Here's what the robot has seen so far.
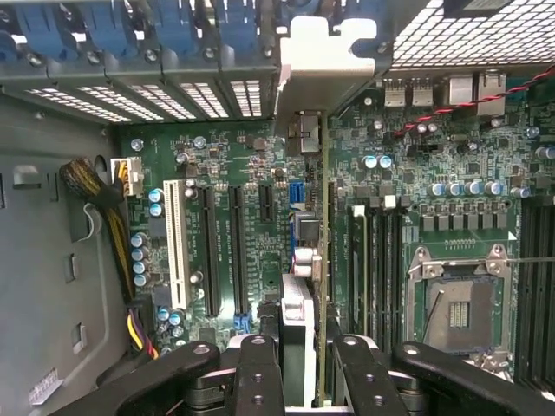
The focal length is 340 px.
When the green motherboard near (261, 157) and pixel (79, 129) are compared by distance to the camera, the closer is pixel (79, 129).
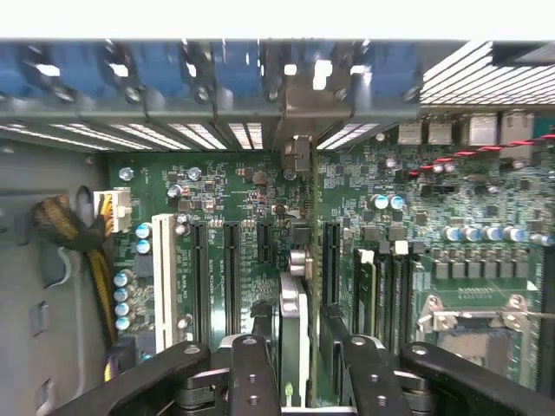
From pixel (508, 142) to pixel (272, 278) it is 15.6 centimeters.
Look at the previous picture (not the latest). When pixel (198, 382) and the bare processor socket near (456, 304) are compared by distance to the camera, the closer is pixel (198, 382).
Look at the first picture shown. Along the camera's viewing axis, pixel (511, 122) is 23.4 centimeters out.
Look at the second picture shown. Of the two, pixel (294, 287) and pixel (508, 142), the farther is pixel (508, 142).
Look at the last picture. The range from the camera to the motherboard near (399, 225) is 21.6 centimeters.
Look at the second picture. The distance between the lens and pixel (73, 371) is 18.2 centimeters.
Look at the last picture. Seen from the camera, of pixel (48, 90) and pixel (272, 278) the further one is pixel (272, 278).
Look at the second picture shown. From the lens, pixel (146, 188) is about 21.0 centimeters away.
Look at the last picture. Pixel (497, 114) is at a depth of 18.5 centimeters.
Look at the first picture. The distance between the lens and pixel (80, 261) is 18.7 centimeters.
